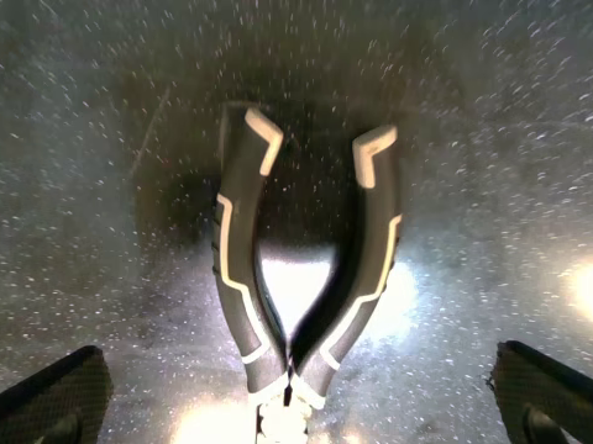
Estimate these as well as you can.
### Does the point at (208,121) fall at a range of less than 25 centimetres from the camera? Return a boolean.
True

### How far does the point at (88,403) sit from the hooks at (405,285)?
This photo doesn't show any hooks.

### How far into the scene is the pliers at (370,262), counting from the camera?
12.4 centimetres

